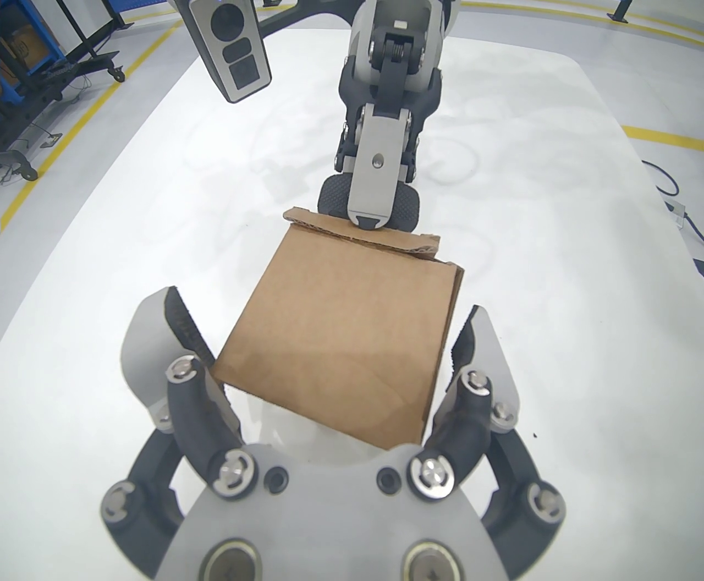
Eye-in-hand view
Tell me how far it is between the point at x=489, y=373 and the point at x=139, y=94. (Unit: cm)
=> approximately 239.9 cm
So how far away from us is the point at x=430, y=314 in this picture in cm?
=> approximately 12.1 cm
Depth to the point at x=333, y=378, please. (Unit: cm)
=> approximately 11.3 cm
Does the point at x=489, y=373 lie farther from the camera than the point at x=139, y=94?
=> no
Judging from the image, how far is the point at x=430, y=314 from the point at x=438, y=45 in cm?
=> approximately 13.5 cm
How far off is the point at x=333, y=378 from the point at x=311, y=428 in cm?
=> approximately 7.0 cm
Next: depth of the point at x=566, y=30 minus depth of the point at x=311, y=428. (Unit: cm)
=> approximately 153.4 cm
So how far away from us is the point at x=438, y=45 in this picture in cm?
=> approximately 12.5 cm
